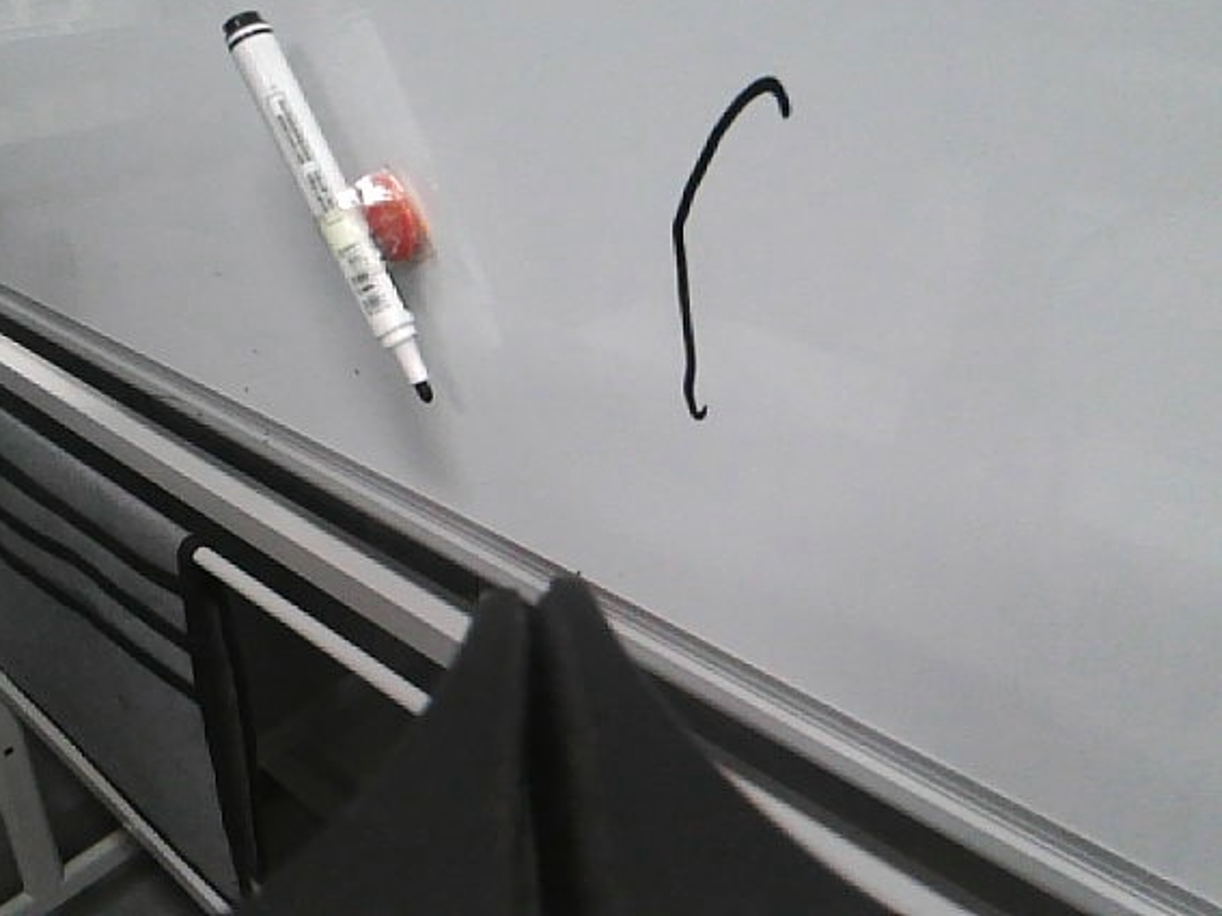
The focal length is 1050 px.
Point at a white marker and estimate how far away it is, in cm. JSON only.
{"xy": [339, 214], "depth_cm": 33.9}
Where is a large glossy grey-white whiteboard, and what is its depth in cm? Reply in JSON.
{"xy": [942, 505], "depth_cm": 25.8}
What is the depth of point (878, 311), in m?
0.25
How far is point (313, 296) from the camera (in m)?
0.41
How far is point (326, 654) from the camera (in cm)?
51.6
